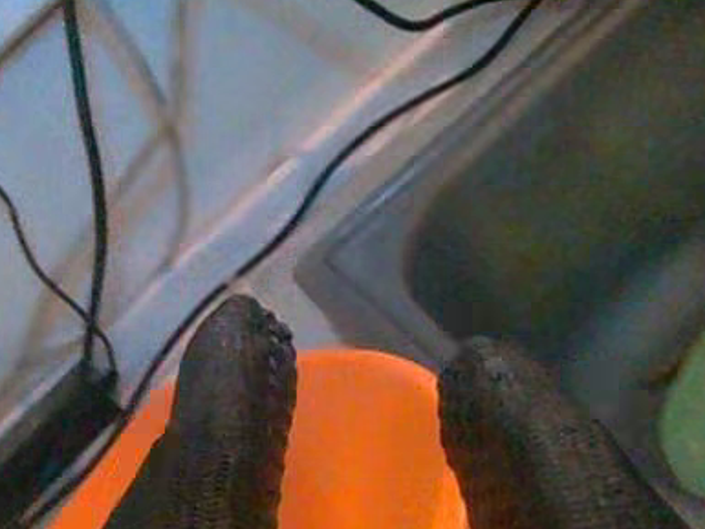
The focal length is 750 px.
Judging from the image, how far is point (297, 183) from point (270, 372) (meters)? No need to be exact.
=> approx. 0.43 m
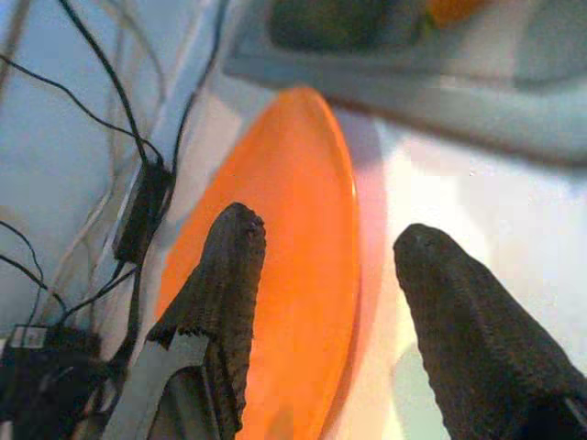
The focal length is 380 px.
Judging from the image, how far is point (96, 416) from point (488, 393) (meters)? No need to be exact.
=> approx. 0.42 m
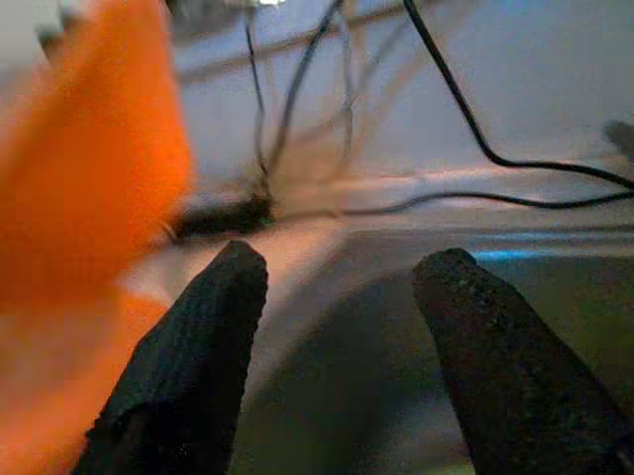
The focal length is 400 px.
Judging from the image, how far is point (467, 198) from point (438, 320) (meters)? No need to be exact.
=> approx. 0.34 m
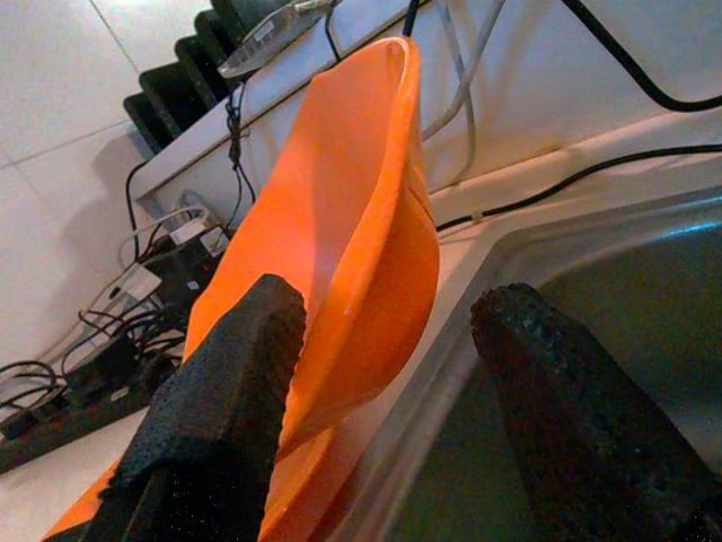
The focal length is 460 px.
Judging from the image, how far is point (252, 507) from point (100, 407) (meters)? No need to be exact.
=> approx. 0.54 m
